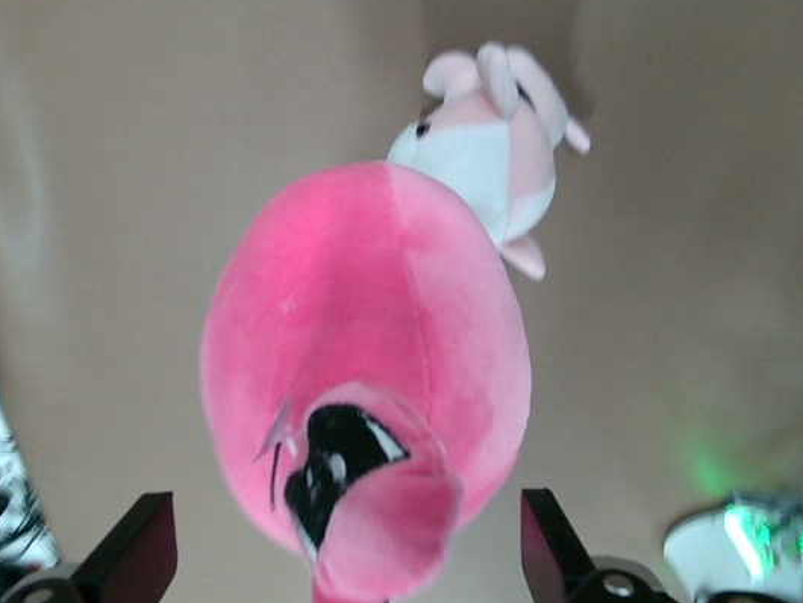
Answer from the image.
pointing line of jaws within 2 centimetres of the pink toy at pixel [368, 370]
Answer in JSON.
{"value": false}
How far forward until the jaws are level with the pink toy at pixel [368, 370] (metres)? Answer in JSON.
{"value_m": 0.006}
